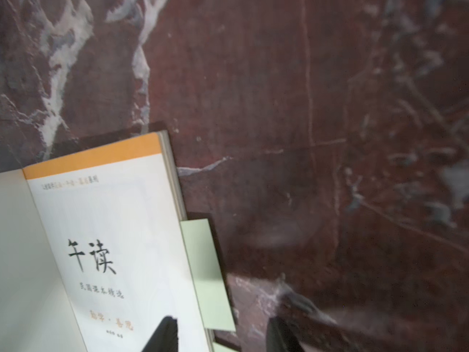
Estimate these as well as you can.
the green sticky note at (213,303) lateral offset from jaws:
Left 4 mm
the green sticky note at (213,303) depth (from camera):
115 mm
